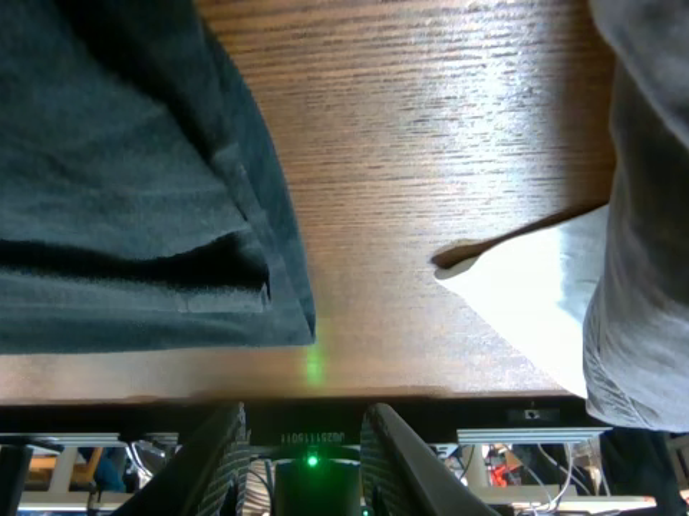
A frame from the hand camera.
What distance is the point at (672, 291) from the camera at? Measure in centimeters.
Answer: 8.2
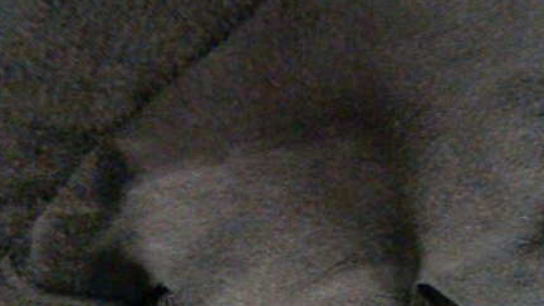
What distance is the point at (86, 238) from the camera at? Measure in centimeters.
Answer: 9.1
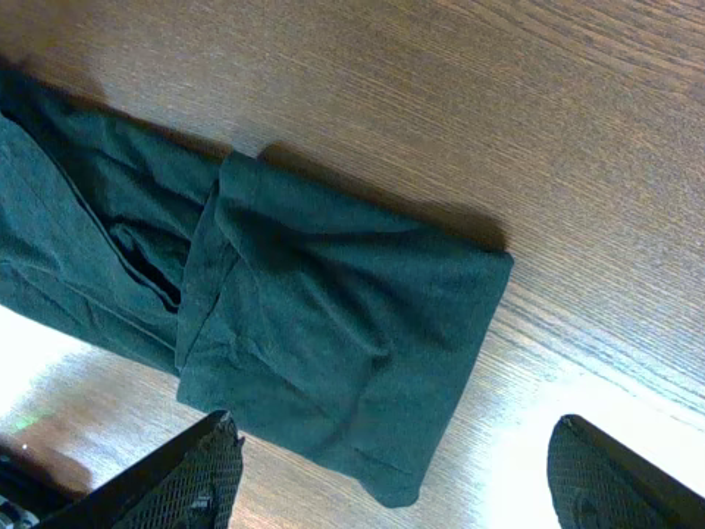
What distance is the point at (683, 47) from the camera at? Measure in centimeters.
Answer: 24.5
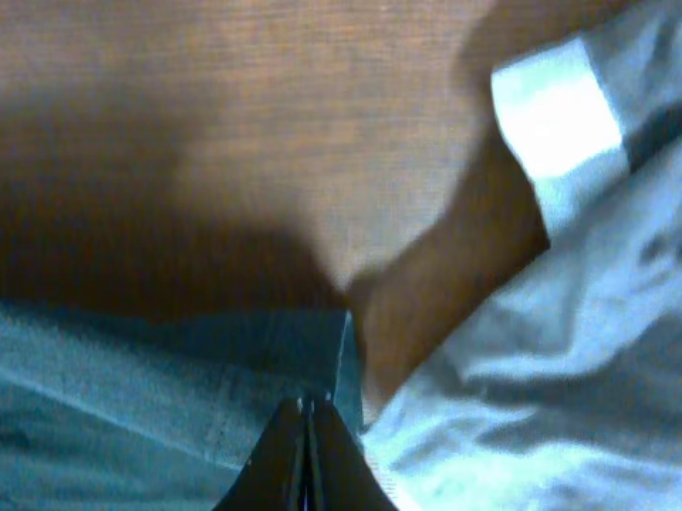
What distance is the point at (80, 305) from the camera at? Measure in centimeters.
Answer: 16.7
